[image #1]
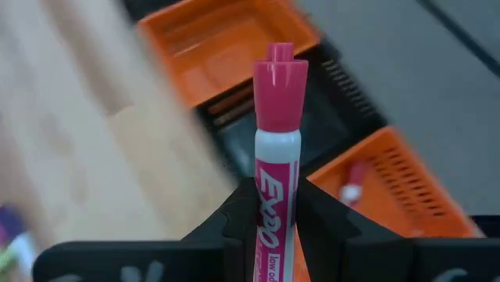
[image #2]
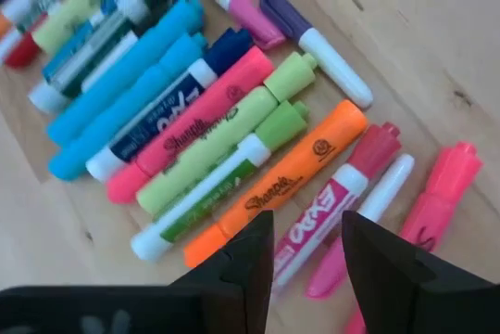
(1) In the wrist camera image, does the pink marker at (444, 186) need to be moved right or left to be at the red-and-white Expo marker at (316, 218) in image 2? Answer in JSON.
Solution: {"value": "left"}
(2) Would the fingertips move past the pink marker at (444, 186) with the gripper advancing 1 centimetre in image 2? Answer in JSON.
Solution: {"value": false}
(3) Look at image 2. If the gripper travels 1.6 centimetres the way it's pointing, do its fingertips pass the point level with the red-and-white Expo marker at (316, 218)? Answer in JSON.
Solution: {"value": false}
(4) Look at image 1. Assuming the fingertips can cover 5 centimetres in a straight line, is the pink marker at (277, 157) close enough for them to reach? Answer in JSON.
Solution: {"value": true}
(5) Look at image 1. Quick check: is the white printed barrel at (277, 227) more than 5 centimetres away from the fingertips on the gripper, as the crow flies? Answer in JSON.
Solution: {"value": false}
